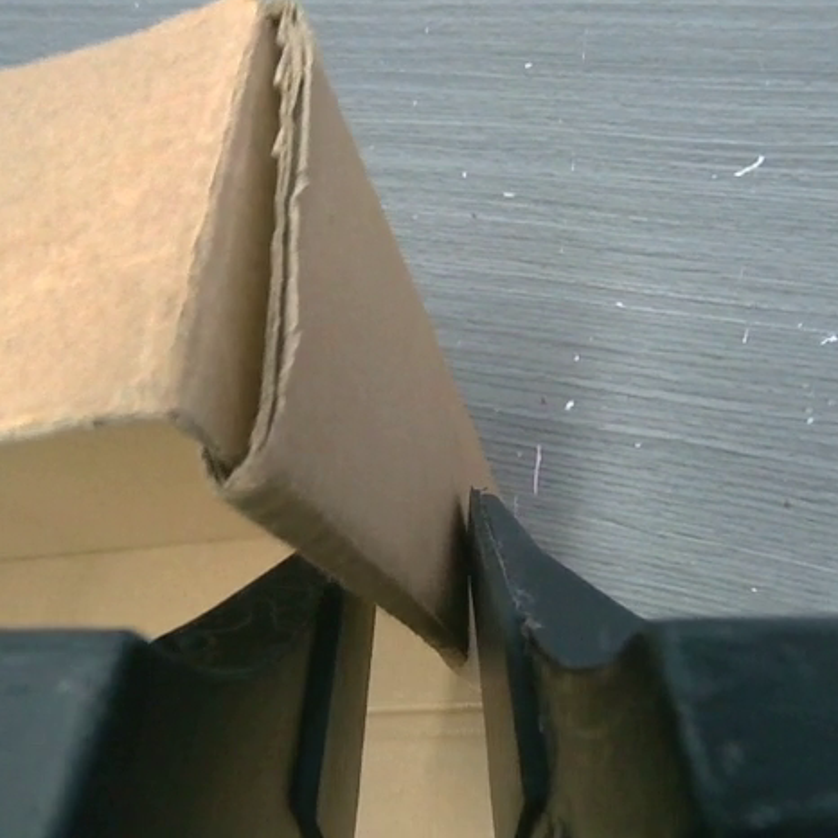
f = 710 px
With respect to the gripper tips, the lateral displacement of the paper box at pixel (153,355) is 0.8 in to the left.
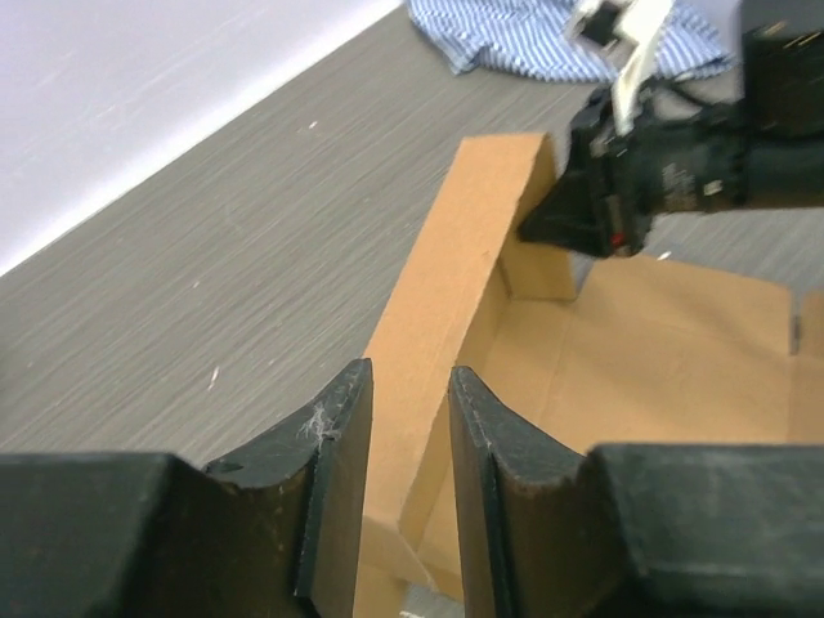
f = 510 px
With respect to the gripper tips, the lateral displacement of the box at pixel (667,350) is 8.8 in to the right.
